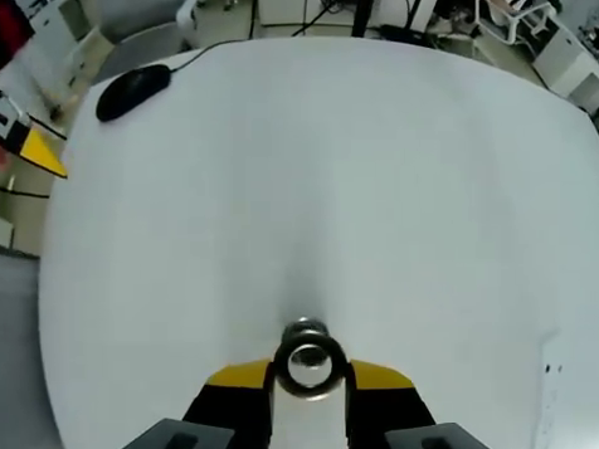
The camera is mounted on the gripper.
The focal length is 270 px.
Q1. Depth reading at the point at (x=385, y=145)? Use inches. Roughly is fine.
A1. 10 in.

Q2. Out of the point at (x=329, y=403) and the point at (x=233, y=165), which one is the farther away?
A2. The more distant is the point at (x=233, y=165).

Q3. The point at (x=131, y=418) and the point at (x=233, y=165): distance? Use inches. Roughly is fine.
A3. That's roughly 10 in.

